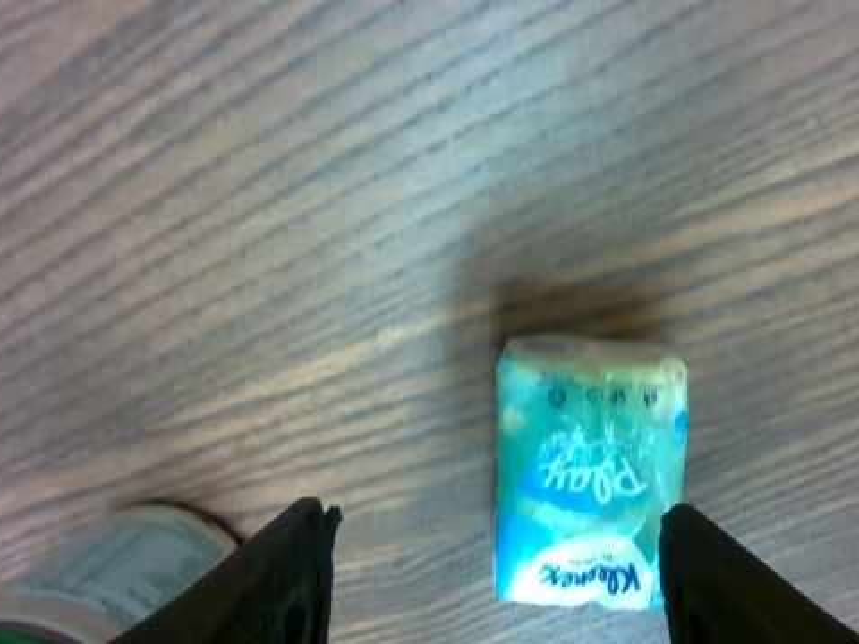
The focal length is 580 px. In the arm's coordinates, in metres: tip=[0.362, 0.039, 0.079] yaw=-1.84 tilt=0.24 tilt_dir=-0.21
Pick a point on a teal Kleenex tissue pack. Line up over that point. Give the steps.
Teal Kleenex tissue pack: at (591, 476)
Going straight down, the gripper lands at: (515, 418)
Offset right in the image ≈ 0.019 m
Offset up in the image ≈ -0.012 m
Image right, in the arm's axes = (cos(yaw), sin(yaw)) = (cos(-1.84), sin(-1.84)) = (-0.266, -0.964)
Image up, in the arm's axes = (-sin(yaw), cos(yaw)) = (0.964, -0.266)
Move = offset right · image right + offset up · image up = 0.019 · (-0.266, -0.964) + (-0.012) · (0.964, -0.266) = (-0.017, -0.015) m
New position = tip + move = (0.362, 0.039) + (-0.017, -0.015) = (0.345, 0.024) m
Distance to move = √((-0.017)² + (-0.015)²) = 0.023 m
Lined up to begin with (within 0.02 m)? 0.023 ≥ 0.02, so no
